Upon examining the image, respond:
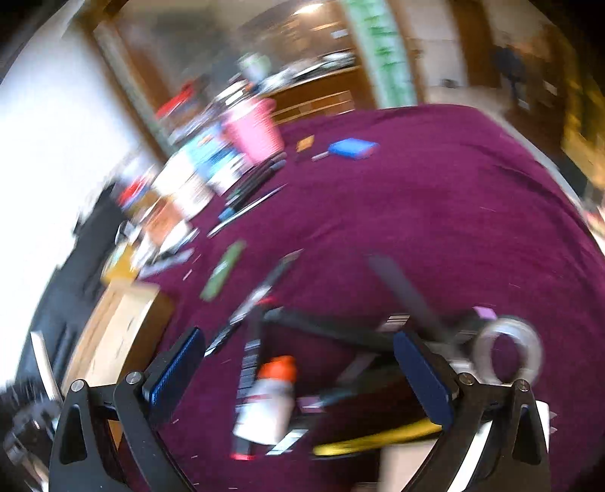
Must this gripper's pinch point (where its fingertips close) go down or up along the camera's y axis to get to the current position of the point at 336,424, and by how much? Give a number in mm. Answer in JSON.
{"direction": "down", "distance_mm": 77}

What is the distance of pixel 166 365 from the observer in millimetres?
73

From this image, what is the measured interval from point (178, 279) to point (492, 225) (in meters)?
0.404

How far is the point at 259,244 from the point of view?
0.287 metres

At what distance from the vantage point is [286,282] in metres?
0.233

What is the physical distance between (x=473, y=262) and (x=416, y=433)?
150 millimetres

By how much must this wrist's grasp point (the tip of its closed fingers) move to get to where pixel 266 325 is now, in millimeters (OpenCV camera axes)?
(-31, 23, 78)

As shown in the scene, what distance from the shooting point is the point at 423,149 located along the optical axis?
0.983 feet

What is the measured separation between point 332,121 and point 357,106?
59.8 cm

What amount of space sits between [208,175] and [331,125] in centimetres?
30.6

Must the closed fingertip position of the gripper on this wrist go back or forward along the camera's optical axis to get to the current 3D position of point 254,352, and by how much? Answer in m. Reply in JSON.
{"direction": "forward", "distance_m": 0.058}

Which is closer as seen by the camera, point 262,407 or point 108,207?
point 262,407

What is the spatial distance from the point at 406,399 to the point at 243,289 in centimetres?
19.2

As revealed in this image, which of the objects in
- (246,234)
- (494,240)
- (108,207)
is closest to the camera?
(494,240)

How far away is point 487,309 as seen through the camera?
0.441 ft

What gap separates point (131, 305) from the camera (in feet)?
1.030

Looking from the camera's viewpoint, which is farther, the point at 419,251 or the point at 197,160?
the point at 197,160

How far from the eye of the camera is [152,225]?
13.85 inches

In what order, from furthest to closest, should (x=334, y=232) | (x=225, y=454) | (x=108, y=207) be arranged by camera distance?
(x=108, y=207)
(x=334, y=232)
(x=225, y=454)

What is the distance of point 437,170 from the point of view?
25.6 cm

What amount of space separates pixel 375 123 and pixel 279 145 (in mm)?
227

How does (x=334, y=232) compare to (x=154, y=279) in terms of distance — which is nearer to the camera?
(x=334, y=232)

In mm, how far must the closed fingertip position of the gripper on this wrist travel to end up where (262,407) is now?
69

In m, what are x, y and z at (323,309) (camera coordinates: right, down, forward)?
(0.021, 0.042, 0.198)

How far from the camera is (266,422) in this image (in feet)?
0.425

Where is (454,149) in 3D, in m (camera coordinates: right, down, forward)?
(0.245, -0.175, 0.274)

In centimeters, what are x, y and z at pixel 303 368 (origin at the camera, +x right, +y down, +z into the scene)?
(0.4, 8.5, 16.9)
